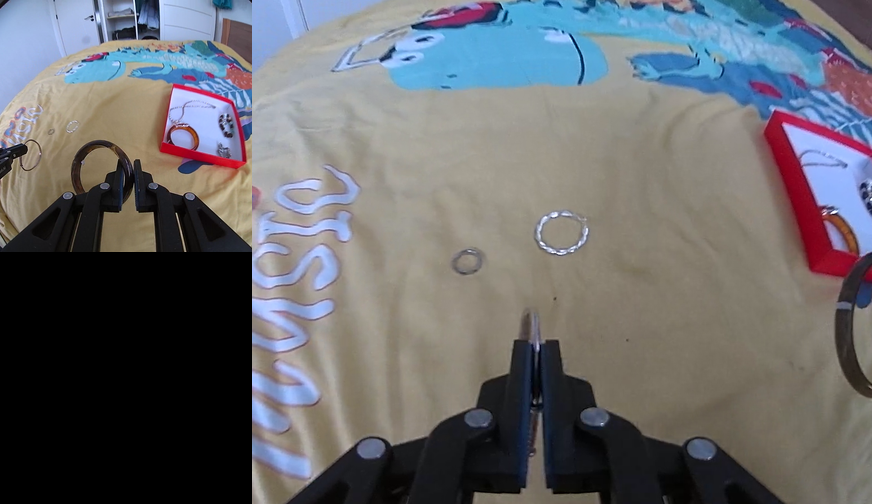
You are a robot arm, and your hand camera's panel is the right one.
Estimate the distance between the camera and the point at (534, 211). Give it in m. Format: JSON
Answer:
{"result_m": 0.278}
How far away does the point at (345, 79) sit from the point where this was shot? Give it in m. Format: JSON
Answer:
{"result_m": 0.423}
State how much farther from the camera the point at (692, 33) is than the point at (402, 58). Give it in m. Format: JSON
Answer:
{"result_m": 0.098}
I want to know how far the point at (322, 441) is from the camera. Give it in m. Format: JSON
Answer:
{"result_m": 0.154}
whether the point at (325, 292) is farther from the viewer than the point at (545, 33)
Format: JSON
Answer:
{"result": false}
